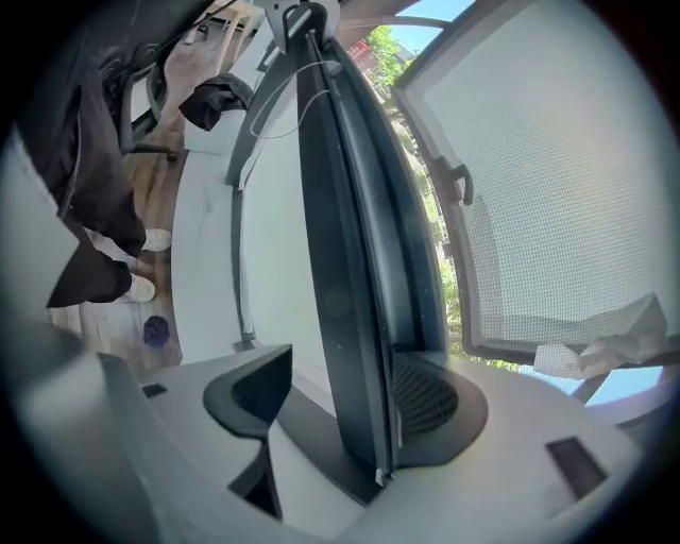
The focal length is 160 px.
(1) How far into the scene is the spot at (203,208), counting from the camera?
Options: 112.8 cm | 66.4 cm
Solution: 66.4 cm
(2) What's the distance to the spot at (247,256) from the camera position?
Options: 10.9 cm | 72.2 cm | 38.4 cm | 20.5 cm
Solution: 72.2 cm
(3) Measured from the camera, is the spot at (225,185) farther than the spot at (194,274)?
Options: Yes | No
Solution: Yes
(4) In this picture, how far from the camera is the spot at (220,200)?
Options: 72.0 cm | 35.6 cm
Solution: 72.0 cm
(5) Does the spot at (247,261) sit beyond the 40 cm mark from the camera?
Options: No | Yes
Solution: Yes
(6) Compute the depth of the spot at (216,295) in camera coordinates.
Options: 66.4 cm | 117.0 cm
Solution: 66.4 cm
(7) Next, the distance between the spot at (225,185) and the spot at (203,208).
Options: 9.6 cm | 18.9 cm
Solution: 18.9 cm
